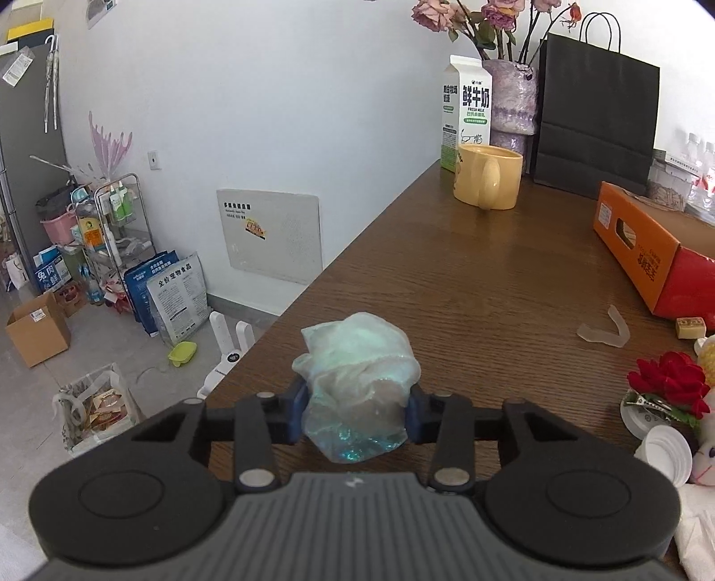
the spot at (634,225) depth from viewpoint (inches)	10.0
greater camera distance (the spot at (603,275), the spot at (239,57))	spot at (239,57)
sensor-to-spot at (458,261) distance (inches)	11.7
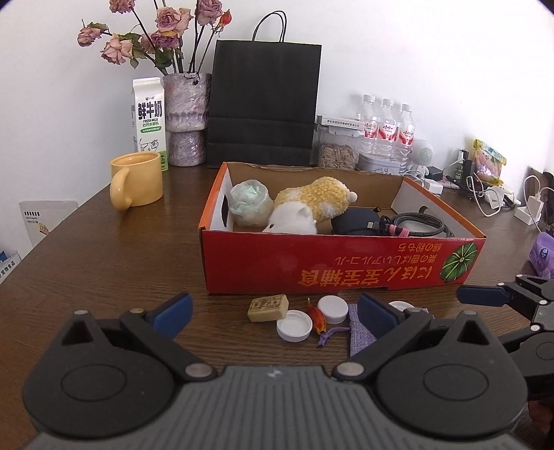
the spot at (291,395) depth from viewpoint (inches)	1.9
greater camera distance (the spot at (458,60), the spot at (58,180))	spot at (58,180)
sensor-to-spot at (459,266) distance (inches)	10.0
